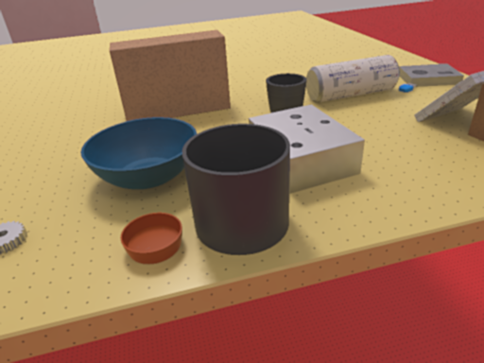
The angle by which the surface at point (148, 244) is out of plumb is 90°.
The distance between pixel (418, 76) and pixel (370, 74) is 4.1 inches.
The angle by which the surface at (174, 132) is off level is 65°.
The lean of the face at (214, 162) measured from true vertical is 0°.
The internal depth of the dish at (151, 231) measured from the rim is 0.5 inches.
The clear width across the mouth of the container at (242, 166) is 3.2 inches.
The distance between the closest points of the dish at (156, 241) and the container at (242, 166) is 0.4 inches.
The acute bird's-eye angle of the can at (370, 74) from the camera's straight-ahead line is 75°.
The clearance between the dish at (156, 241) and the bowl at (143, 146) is 1.6 inches.
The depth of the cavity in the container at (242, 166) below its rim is 2.8 inches.
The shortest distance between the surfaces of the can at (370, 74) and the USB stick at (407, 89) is 0.3 inches.
